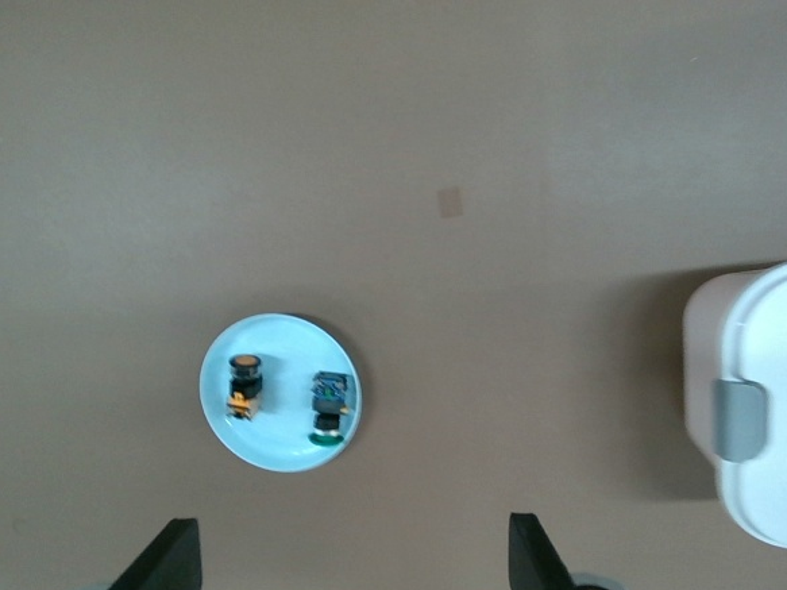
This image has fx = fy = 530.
[request] to reach the light blue plate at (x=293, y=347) the gripper should move how much each direction in its frame
Use mm. Leave out the unit. Positive means right and up and forward.
[reply] -101, +5, +428
